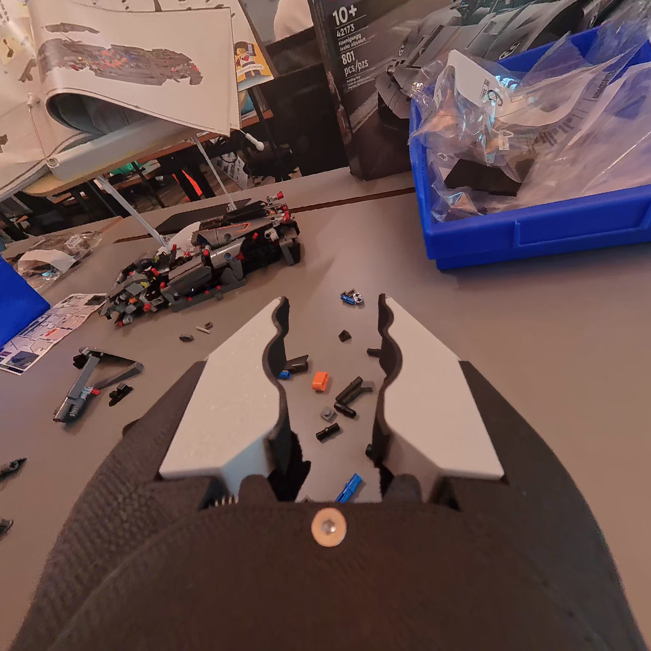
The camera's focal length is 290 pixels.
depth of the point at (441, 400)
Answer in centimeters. approx. 7.8 centimeters
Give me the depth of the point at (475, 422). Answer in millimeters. approx. 72 millimeters
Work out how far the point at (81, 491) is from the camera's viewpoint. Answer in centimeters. approx. 22.5 centimeters
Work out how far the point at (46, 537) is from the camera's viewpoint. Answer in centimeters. approx. 20.6 centimeters
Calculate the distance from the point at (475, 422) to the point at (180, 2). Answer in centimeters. approx. 61.9 centimeters
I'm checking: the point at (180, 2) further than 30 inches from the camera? no
